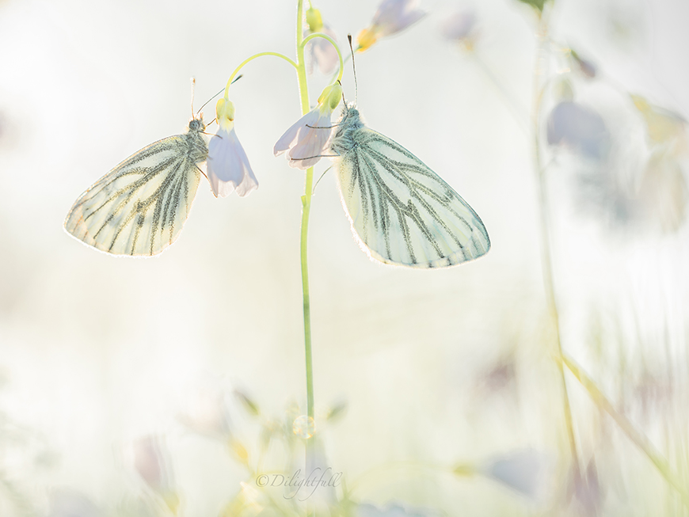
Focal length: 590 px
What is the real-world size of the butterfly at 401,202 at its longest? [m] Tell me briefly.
0.028m, roughly.
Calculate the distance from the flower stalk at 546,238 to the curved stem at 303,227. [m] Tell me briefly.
approx 0.048m
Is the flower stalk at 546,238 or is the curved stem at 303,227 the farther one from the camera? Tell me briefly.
I'd go with the flower stalk.
